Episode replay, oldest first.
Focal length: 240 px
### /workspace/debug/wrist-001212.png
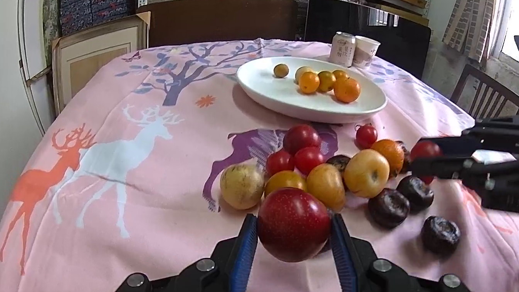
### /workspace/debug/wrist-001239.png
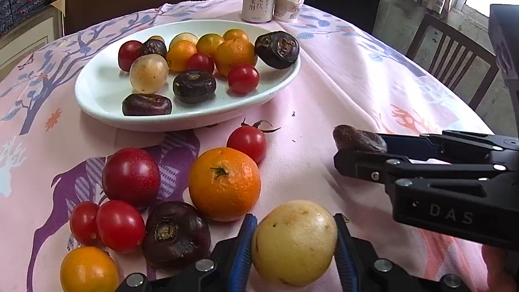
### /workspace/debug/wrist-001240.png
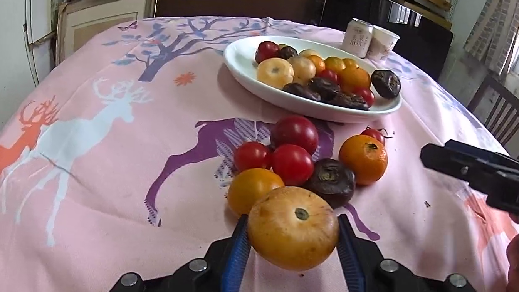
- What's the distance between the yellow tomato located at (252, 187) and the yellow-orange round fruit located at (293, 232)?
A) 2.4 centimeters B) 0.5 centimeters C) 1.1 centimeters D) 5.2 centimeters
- D) 5.2 centimeters
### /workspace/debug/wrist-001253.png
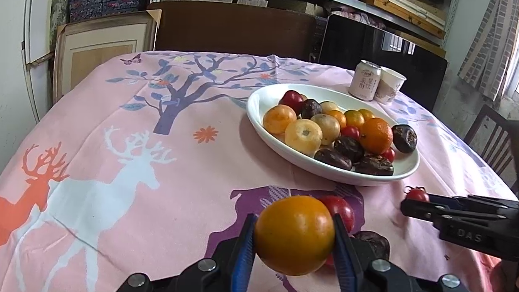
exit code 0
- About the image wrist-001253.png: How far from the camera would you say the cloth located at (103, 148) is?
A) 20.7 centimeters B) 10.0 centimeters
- A) 20.7 centimeters
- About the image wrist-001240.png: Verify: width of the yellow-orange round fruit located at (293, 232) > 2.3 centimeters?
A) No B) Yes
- B) Yes
